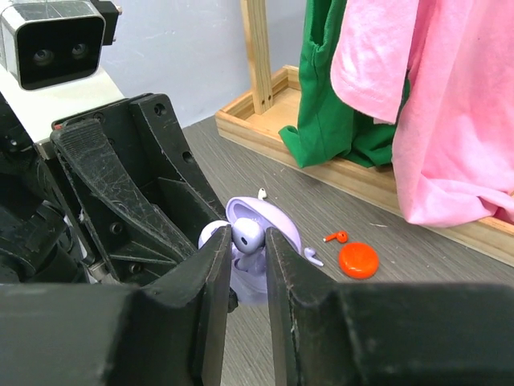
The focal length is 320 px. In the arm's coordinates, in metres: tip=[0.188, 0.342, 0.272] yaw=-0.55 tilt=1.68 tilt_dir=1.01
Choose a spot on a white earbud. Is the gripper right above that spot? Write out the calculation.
White earbud: at (246, 231)
Spot straight below the gripper: (248, 234)
Offset right in the image ≈ -0.001 m
Offset up in the image ≈ 0.002 m
Image right, in the arm's axes = (cos(yaw), sin(yaw)) = (cos(-0.55), sin(-0.55)) = (0.853, -0.523)
Image up, in the arm's axes = (-sin(yaw), cos(yaw)) = (0.523, 0.853)
Move = offset right * image right + offset up * image up = -0.001 * (0.853, -0.523) + 0.002 * (0.523, 0.853) = (0.000, 0.002) m
Goal = tip + move = (0.188, 0.342) + (0.000, 0.002) = (0.188, 0.344) m
Distance to move = sqrt(0.000^2 + 0.002^2) = 0.002 m
Lined up (within 0.02 m)? 0.002 < 0.02, so yes
